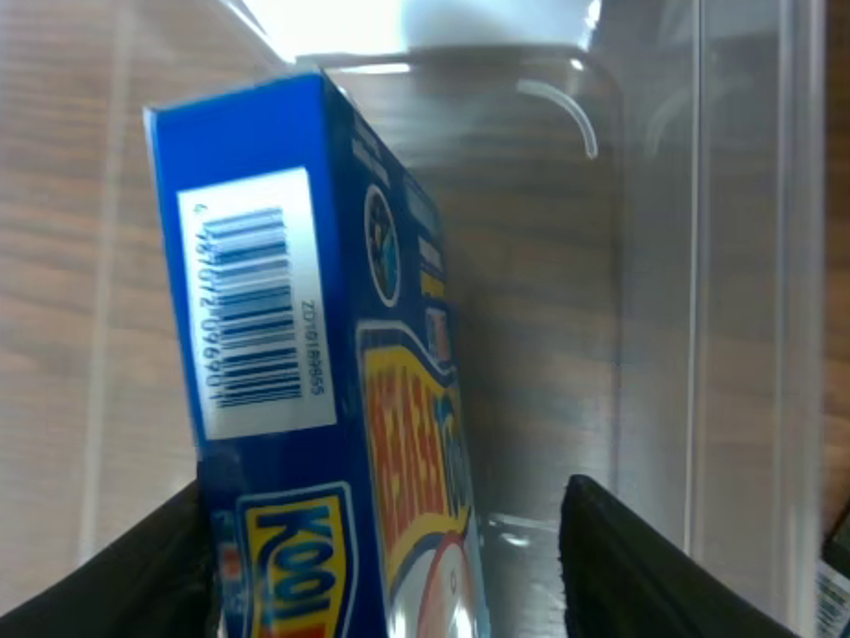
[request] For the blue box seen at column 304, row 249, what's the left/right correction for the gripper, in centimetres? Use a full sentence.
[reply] Laterally, the blue box seen at column 304, row 249 lies away from the gripper tips by 1.1 cm left.
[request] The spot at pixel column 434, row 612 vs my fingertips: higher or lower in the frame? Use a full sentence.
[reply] The spot at pixel column 434, row 612 is lower in the frame.
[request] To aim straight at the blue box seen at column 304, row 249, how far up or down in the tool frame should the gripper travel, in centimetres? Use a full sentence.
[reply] In the end effector frame, the vertical misalignment between the approach axis and the blue box seen at column 304, row 249 is 4.7 cm up.
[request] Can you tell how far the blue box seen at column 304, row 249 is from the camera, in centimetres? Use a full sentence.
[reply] The depth at the blue box seen at column 304, row 249 is 7.2 cm.
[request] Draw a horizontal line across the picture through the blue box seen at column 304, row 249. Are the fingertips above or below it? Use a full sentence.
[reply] In the picture, the fingertips are below the blue box seen at column 304, row 249.
